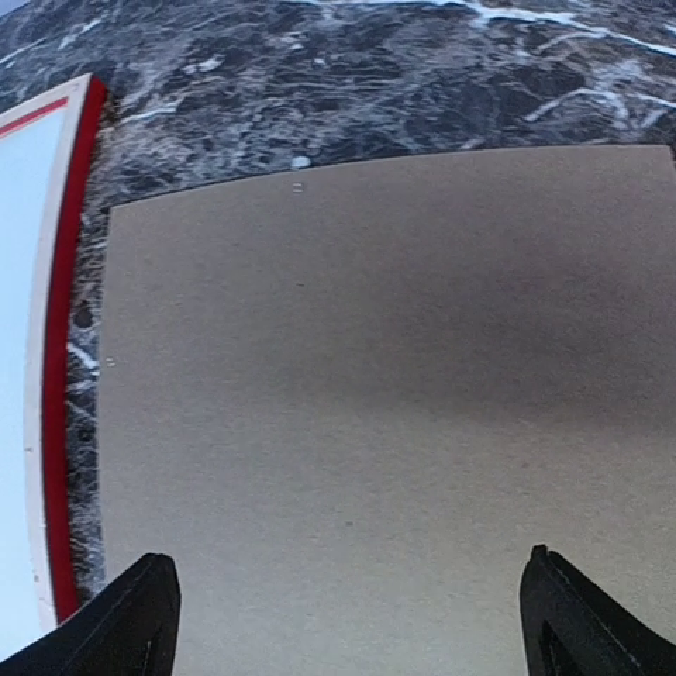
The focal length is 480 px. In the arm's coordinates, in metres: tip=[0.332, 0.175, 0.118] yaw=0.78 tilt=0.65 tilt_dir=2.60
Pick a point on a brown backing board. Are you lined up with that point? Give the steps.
Brown backing board: pixel (390, 373)
Where the gripper would land if it went straight down: (396, 505)
Offset right in the picture ≈ -0.002 m
Offset up in the picture ≈ 0.057 m
Picture right, in the arm's axes = (cos(yaw), sin(yaw)) = (cos(0.78), sin(0.78)) = (0.711, 0.703)
Picture up, in the arm's axes = (-sin(yaw), cos(yaw)) = (-0.703, 0.711)
Move = offset right × picture right + offset up × picture up = -0.002 × (0.711, 0.703) + 0.057 × (-0.703, 0.711) = (-0.041, 0.039) m
Goal = tip + move = (0.332, 0.175) + (-0.041, 0.039) = (0.291, 0.214) m
Length of the move = √((-0.041)² + 0.039²) = 0.057 m
Lined up (within 0.02 m)? 0.057 ≥ 0.02, so no
